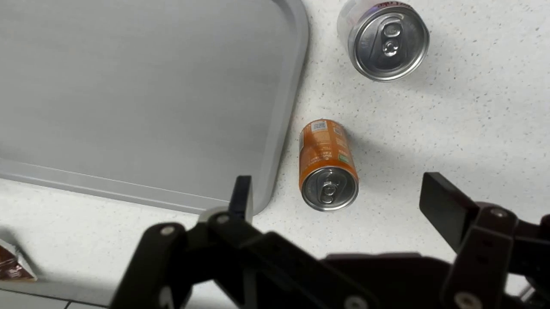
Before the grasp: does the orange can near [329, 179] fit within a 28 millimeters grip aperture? No.
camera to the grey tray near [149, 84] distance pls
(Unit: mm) 357 millimeters.
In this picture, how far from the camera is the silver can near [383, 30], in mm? 222 millimeters.
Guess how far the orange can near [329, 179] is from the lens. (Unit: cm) 29.2 centimeters.
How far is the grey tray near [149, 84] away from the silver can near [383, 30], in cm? 25.8 centimeters.
